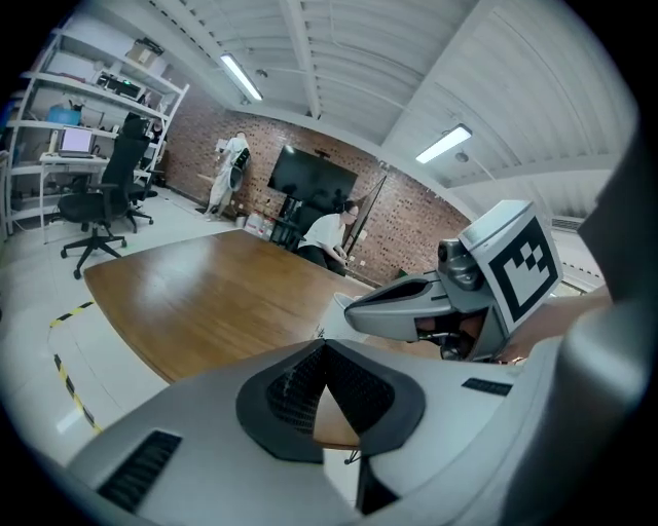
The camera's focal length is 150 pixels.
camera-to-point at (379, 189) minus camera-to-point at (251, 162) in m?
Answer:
-1.01 metres
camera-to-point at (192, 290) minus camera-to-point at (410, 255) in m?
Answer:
-2.91 metres
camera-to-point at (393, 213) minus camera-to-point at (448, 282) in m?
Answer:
2.84 metres
